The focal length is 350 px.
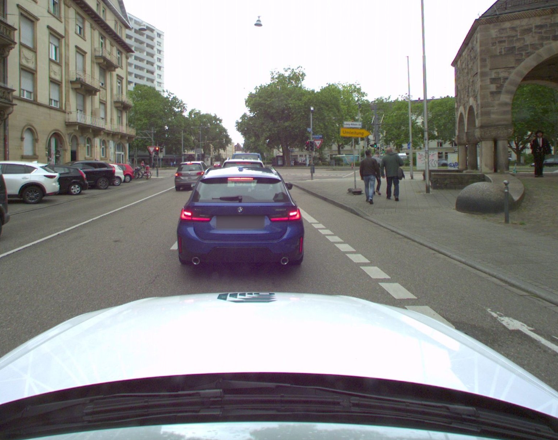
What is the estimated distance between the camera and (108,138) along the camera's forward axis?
3478 centimetres

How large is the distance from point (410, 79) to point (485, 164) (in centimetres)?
1000

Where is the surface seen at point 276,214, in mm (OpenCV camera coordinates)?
(-61, -94, 4547)

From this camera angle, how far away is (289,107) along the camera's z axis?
73.8 meters

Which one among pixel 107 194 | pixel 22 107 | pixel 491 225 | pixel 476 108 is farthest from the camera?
pixel 22 107

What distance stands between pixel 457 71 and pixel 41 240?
21.4 meters

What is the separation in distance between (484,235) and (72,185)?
55.4ft

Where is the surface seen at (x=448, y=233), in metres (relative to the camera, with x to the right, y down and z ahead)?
(3.30, 0.19, 7.54)

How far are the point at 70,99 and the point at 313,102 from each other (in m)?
46.9

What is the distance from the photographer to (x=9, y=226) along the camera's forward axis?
710 cm

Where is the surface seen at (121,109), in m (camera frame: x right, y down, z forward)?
(-18.88, -12.91, 38.56)

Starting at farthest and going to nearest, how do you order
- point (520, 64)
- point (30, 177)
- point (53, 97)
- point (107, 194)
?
point (53, 97) → point (107, 194) → point (520, 64) → point (30, 177)

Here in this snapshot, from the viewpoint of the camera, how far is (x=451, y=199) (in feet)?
39.3

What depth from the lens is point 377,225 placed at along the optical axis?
8821 millimetres

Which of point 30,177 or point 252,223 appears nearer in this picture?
point 252,223

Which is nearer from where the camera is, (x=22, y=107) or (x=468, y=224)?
(x=468, y=224)

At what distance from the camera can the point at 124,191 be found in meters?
18.9

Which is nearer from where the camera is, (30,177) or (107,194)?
(30,177)

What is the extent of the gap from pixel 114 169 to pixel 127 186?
9.71ft

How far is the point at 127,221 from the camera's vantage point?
9.01 m

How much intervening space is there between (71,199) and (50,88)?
1464 cm

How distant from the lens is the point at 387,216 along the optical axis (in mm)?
9731

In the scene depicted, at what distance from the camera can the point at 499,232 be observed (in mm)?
7456
